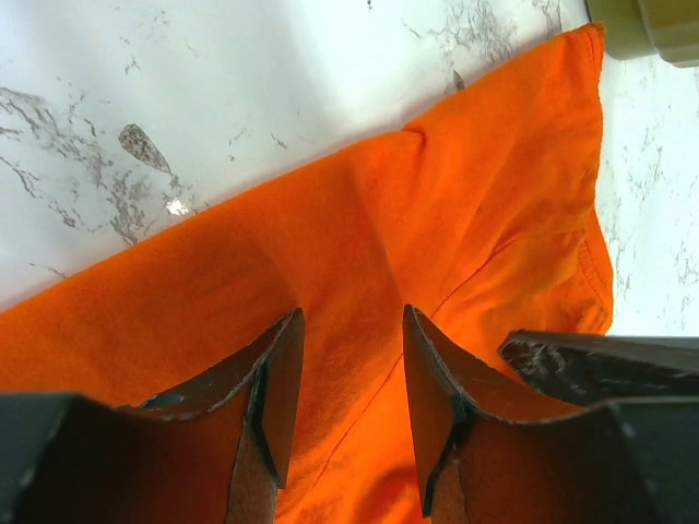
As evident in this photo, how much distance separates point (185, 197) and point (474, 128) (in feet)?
0.368

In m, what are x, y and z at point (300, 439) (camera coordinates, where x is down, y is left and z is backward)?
(0.061, 0.019, -0.148)

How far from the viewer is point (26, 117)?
100 mm

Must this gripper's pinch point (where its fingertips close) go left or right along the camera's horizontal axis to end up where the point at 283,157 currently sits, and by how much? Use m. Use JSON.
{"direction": "left", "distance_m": 0.022}

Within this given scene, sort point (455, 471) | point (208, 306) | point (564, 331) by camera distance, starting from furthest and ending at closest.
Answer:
point (564, 331) → point (208, 306) → point (455, 471)

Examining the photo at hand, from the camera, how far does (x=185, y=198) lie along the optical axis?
0.124 meters

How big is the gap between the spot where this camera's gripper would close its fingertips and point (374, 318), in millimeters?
13

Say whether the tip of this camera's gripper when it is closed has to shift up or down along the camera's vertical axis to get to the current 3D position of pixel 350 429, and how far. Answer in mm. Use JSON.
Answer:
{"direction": "down", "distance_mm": 44}

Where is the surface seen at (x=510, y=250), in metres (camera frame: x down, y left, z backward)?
(-0.006, -0.070, -0.194)

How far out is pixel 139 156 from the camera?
0.378ft

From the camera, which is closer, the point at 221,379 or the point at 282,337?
the point at 221,379

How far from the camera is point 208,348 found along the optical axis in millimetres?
132

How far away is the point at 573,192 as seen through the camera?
0.207 m

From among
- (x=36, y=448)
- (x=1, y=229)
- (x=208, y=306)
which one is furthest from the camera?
(x=208, y=306)

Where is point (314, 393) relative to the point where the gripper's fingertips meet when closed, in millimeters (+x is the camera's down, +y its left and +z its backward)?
(28, 13, -2)

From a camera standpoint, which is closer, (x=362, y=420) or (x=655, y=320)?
(x=362, y=420)

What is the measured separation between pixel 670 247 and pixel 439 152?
300 millimetres

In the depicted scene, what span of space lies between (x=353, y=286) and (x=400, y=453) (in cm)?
8.0

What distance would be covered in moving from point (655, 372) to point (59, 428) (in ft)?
0.541

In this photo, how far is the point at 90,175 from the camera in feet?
0.359

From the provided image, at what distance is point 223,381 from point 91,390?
0.058 meters

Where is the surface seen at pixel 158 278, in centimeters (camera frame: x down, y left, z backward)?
(0.4, 5.5, -12.0)

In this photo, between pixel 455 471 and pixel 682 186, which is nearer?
pixel 455 471

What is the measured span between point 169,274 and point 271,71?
0.069 meters

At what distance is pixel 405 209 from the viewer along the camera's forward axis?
15.7 centimetres

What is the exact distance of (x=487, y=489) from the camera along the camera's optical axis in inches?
2.37

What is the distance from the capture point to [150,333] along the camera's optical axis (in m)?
0.122
